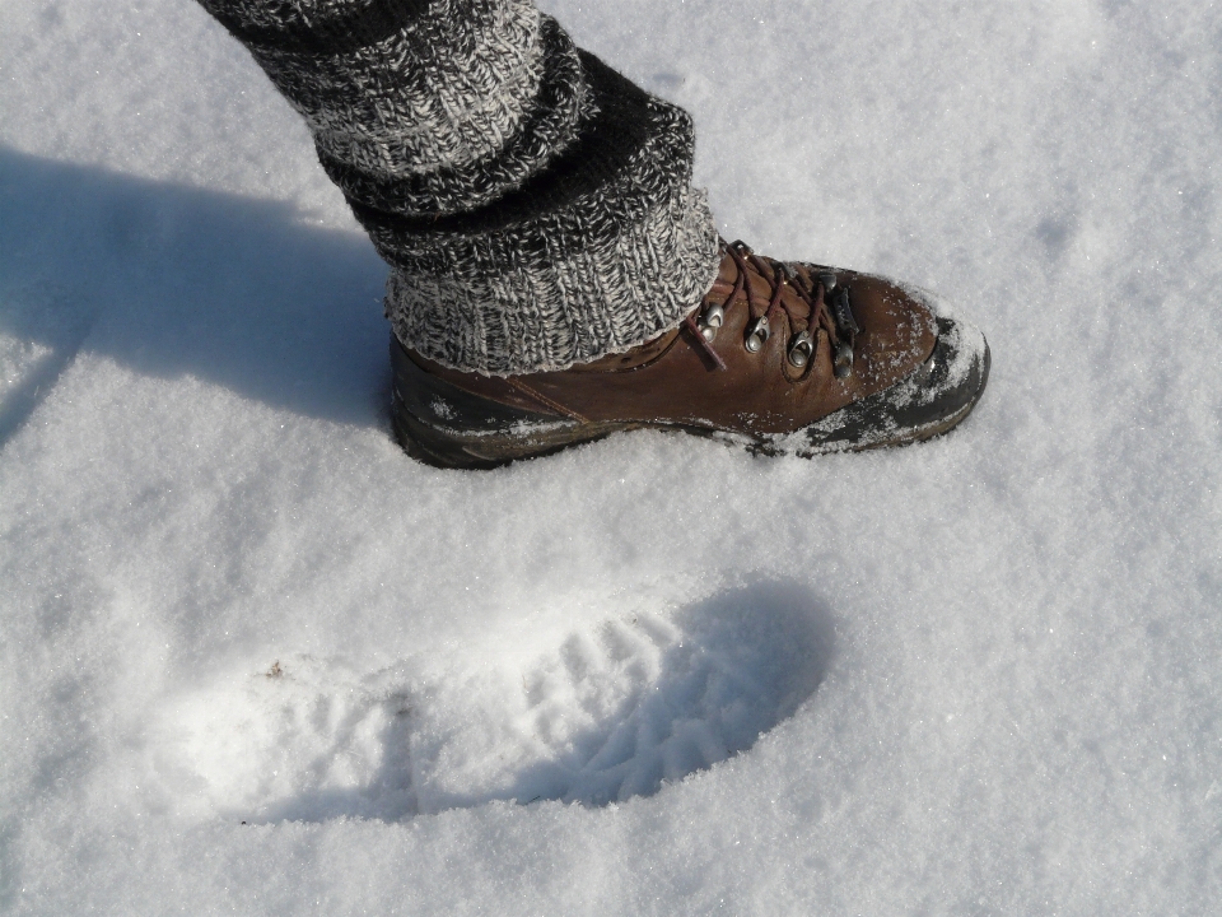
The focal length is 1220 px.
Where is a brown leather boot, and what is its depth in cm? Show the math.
Position in the image: (722, 375)
Edges: (396, 415), (987, 344)
Size in the image = sqrt((987 - 396)^2 + (415 - 344)^2) = 595 px
Physical size ≈ 27.8 cm
Distance = focal length * physical size / size in the image = 1220 * 27.8 / 595 = 57.0 cm
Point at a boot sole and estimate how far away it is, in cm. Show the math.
Position in the image: (539, 434)
Edges: (396, 429), (976, 399)
Size in the image = sqrt((976 - 396)^2 + (429 - 399)^2) = 581 px
Physical size ≈ 27.5 cm
Distance = focal length * physical size / size in the image = 1220 * 27.5 / 581 = 57.7 cm
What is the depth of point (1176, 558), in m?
0.562
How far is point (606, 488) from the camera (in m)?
0.591
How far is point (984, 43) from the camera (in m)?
0.721
